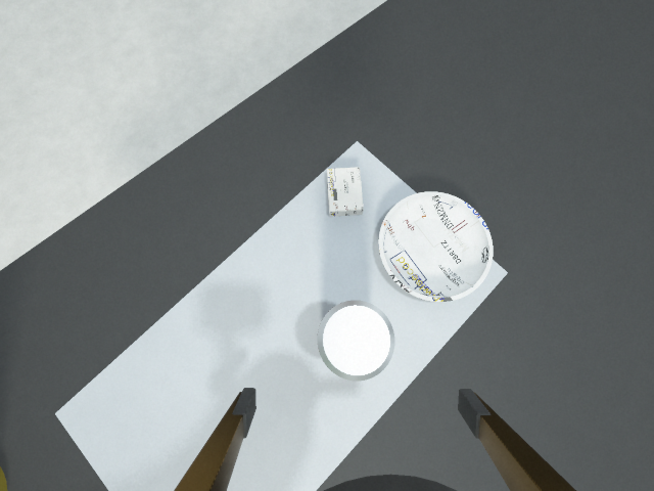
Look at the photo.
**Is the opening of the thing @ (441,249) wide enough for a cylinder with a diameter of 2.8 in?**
Yes

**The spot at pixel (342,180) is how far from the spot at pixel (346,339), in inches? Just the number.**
8.2

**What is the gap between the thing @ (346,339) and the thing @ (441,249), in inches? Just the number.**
1.9

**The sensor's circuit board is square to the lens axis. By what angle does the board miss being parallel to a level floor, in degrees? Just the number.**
14

